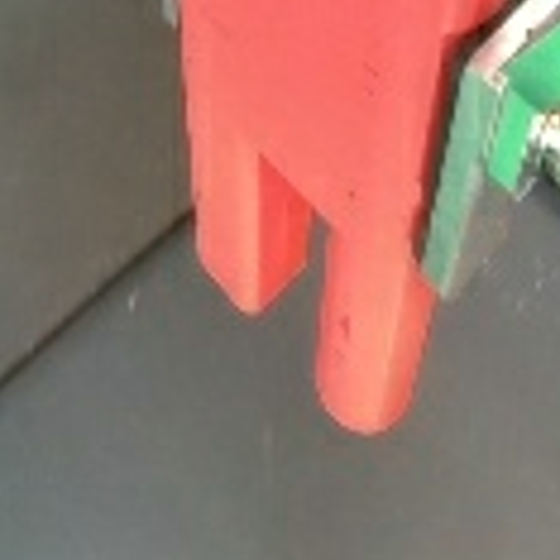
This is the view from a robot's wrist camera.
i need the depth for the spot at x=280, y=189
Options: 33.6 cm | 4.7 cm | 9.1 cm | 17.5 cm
17.5 cm
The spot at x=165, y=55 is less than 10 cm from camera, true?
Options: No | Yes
No
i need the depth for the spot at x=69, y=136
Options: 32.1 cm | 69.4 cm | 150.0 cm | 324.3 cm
32.1 cm
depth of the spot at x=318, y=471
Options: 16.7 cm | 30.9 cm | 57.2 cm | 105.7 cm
30.9 cm
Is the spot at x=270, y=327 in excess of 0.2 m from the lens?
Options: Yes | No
Yes
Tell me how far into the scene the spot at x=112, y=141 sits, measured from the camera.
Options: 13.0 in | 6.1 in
13.0 in
